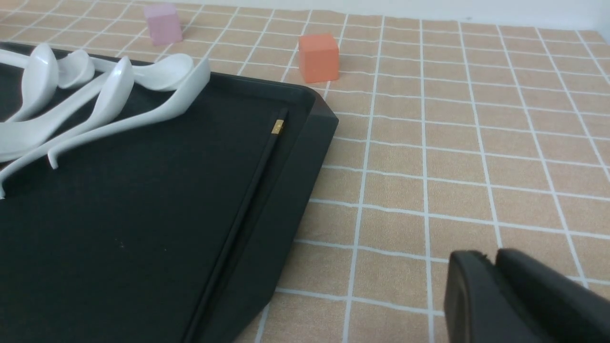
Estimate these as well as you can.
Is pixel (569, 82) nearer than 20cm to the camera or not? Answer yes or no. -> No
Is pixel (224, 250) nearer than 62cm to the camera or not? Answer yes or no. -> Yes
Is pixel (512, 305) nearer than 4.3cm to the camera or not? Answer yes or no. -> No
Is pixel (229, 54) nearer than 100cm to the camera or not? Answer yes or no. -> Yes
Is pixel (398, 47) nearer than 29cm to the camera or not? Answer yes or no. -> No
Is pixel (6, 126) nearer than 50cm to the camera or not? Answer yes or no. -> Yes
